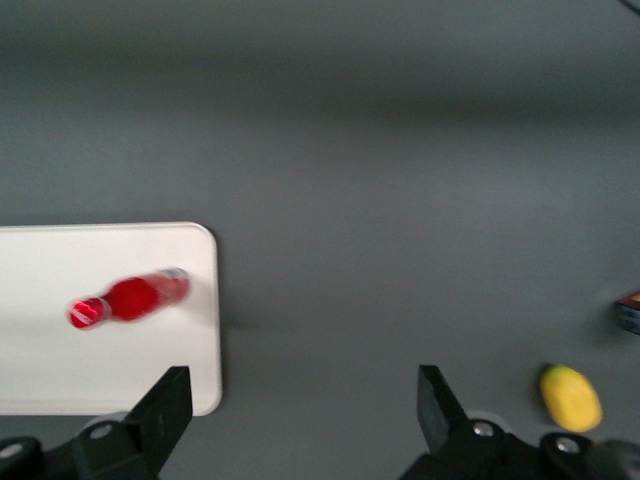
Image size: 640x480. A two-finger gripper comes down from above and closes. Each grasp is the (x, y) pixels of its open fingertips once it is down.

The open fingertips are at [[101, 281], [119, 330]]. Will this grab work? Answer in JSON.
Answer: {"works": true}

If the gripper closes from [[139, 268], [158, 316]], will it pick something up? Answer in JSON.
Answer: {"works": false, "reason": "misses"}

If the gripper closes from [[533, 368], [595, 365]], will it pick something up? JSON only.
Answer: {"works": false, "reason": "slips"}

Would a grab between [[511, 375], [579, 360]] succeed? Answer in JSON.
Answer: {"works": false, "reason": "slips"}

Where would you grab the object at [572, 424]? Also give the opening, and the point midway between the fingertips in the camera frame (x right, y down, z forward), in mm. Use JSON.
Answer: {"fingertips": [[534, 409], [599, 384]], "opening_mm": 87, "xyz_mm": [311, 200, 490]}

